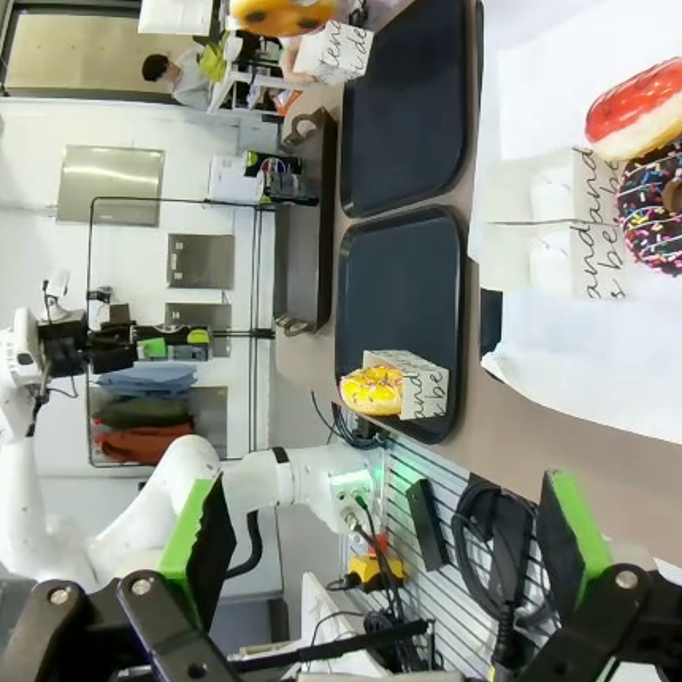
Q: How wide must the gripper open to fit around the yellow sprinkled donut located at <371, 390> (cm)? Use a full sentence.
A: From the image, the width of the yellow sprinkled donut located at <371, 390> is estimated at 5.3 centimeters.
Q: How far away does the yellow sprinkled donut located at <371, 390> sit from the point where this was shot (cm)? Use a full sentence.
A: Measured from the camera, the yellow sprinkled donut located at <371, 390> is 63.2 centimeters away.
